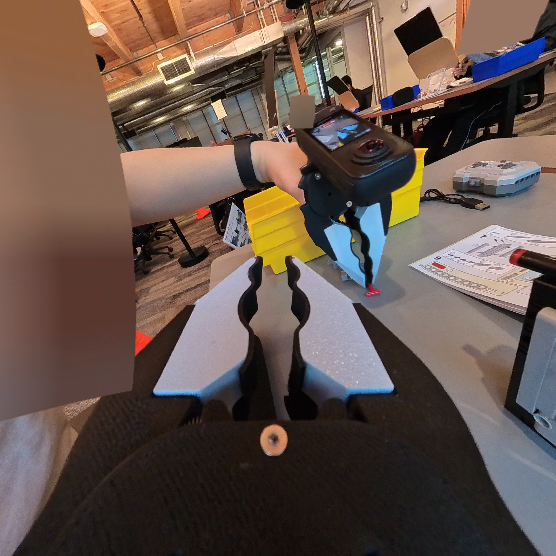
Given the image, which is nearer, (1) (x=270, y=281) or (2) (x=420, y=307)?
(2) (x=420, y=307)

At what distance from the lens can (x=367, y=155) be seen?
143mm

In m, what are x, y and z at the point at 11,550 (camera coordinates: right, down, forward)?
(-0.174, 0.178, 0.152)

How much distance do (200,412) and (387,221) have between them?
9.91 inches

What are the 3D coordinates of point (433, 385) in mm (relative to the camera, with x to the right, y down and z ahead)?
(43, 30, 65)

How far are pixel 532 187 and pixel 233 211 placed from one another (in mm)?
1330

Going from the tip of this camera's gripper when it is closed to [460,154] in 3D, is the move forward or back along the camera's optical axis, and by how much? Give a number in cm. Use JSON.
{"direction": "forward", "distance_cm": 41.3}

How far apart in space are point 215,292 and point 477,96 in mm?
2494

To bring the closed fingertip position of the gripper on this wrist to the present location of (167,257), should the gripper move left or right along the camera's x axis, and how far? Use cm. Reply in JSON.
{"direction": "left", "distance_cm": 159.3}

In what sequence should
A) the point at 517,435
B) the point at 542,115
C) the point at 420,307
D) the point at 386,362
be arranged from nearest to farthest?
the point at 386,362
the point at 517,435
the point at 420,307
the point at 542,115

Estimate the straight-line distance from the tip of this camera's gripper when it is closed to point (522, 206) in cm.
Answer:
38.2

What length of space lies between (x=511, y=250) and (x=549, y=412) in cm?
21.0

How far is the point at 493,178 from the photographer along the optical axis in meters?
0.345

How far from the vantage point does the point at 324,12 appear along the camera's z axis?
196.47 inches

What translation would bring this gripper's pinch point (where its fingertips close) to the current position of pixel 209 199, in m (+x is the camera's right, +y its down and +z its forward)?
(-0.090, -0.092, 0.161)

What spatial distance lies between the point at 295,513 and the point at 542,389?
14.4 centimetres

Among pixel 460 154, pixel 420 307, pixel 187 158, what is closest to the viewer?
pixel 420 307

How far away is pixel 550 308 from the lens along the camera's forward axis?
9.7cm

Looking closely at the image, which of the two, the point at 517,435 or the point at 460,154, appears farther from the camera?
the point at 460,154

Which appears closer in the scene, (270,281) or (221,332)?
(221,332)

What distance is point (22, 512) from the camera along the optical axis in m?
0.166

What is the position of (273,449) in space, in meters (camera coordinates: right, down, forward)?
(-0.001, 0.039, 0.053)

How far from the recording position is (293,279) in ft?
0.395

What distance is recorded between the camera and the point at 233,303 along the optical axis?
95 mm

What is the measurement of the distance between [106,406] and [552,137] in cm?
77.7

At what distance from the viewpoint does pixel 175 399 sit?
6.2 cm

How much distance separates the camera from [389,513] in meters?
0.041
